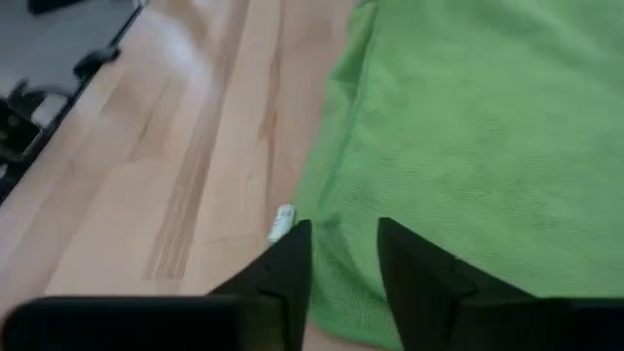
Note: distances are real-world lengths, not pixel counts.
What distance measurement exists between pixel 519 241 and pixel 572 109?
0.295 feet

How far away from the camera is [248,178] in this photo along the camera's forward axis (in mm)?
200

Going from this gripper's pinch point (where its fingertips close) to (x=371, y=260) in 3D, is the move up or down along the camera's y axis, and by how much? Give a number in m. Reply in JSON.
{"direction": "down", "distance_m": 0.019}

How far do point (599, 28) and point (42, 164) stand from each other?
1.427 ft

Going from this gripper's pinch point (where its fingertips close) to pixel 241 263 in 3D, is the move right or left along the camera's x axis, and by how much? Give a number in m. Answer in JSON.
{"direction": "left", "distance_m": 0.049}

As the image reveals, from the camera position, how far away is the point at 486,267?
13.4cm

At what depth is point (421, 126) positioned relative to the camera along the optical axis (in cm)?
18.9

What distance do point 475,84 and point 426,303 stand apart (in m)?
0.174

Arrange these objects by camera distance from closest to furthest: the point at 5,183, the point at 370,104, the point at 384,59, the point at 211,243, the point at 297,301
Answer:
the point at 297,301
the point at 211,243
the point at 370,104
the point at 384,59
the point at 5,183

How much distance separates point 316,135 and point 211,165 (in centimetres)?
7.6

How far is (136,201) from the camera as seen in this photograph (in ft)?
0.703

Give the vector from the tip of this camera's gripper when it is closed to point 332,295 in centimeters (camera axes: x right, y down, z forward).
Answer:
(-0.2, 3.3, 2.9)

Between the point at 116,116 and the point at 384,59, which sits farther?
the point at 116,116

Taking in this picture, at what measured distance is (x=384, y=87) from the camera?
21.2 centimetres

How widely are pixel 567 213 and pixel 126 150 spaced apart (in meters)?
0.291

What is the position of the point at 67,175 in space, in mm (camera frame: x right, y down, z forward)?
(-200, -2, 253)

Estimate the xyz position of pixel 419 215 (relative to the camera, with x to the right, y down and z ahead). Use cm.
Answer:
(5.1, 1.9, 15.3)

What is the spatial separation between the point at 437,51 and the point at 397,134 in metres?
0.081

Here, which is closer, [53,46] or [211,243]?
[211,243]

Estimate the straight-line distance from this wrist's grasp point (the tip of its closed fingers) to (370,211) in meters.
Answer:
0.054

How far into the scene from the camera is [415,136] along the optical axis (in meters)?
0.186

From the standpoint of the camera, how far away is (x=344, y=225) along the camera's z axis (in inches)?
6.11

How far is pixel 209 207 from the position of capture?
7.65 inches

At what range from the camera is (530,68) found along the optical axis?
19.5cm

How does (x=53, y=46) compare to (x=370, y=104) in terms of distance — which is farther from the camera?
(x=53, y=46)

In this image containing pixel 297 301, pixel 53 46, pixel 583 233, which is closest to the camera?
pixel 297 301

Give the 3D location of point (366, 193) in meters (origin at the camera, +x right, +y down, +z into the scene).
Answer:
(0.027, 0.009, 0.166)
